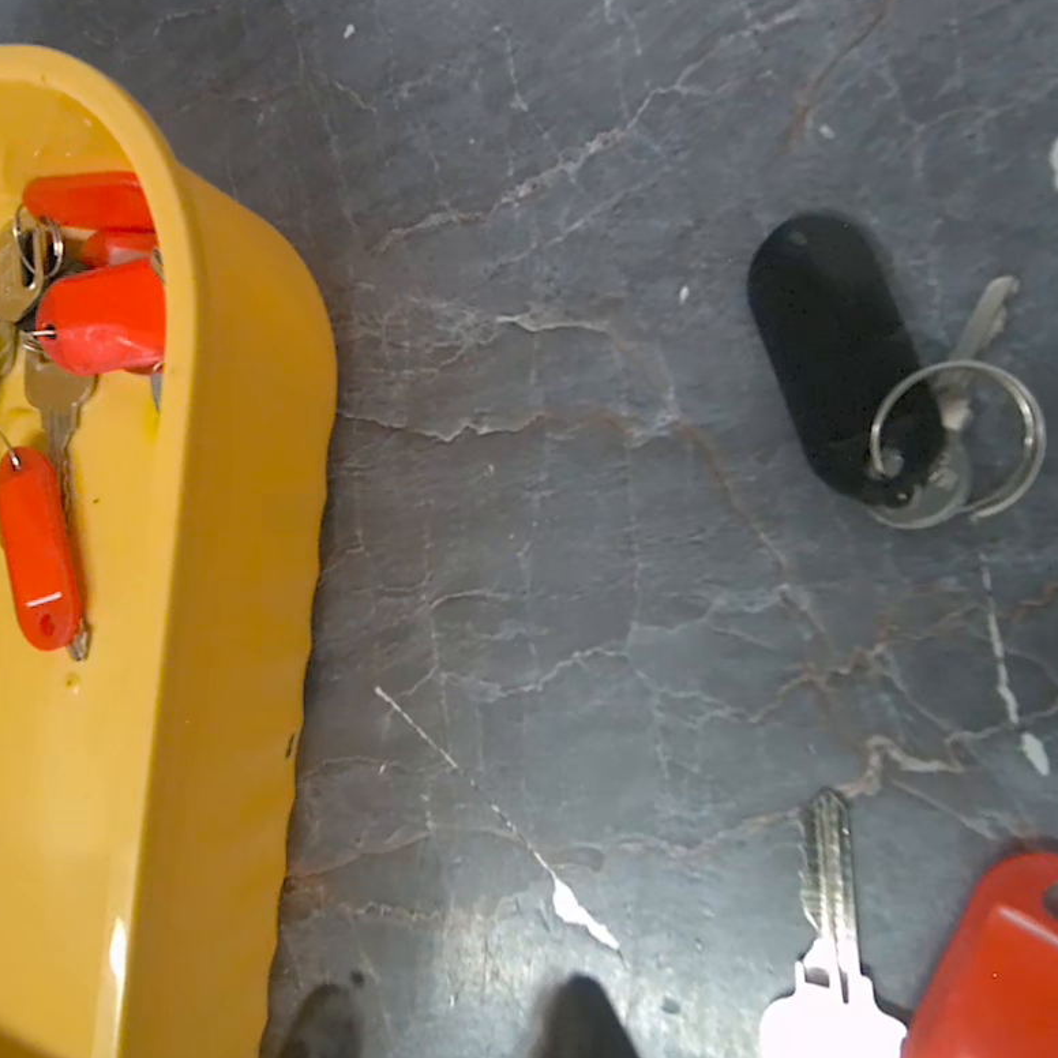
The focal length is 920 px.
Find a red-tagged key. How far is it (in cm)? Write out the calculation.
Location: (38, 547)
Endpoints: (16, 447), (61, 648)
Size in pixels = sqrt((61 - 16)^2 + (648 - 447)^2) = 206 px
True size ≈ 4.9 cm
Distance from the camera = focal length * true size / size in pixels = 920 * 4.9 / 206 = 21.9 cm
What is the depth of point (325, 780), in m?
0.206
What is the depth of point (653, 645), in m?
0.176
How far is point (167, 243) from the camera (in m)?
0.143
